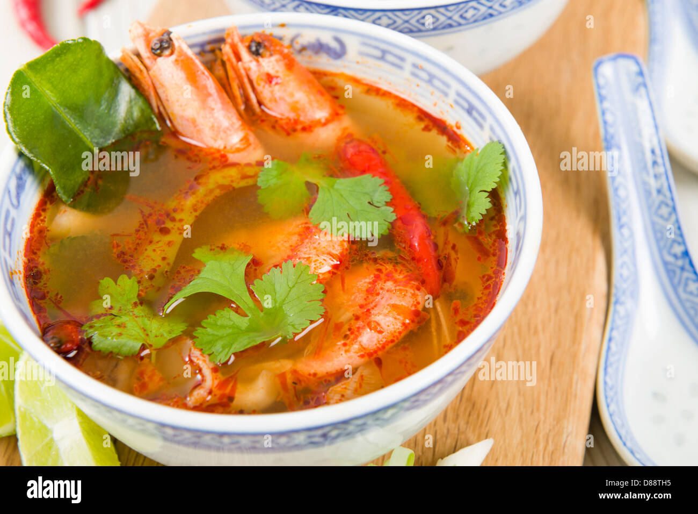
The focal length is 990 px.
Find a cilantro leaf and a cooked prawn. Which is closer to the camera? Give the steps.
Cilantro leaf: pixel (271, 292), depth ≈ 24.7 cm
Cooked prawn: pixel (187, 93), depth ≈ 27.7 cm
Depths: 24.7 < 27.7
Closer: cilantro leaf
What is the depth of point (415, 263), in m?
0.256
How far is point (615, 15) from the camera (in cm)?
37.0
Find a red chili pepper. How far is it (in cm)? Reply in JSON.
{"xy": [402, 207], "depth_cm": 26.6}
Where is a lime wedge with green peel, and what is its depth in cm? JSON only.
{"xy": [55, 423], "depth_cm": 25.4}
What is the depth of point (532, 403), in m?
0.277
